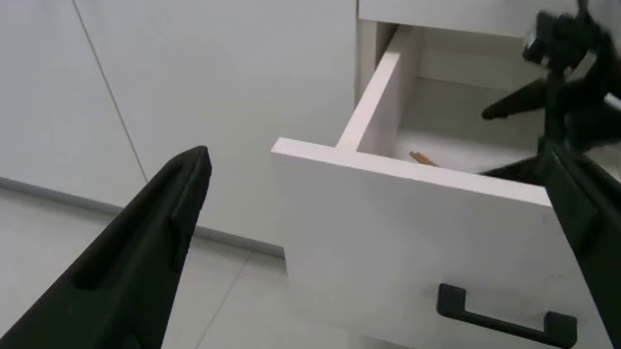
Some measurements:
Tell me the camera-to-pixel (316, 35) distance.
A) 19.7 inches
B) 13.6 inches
A
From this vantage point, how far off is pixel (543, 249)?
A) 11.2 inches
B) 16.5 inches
A
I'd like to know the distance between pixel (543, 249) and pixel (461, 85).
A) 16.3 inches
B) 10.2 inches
A
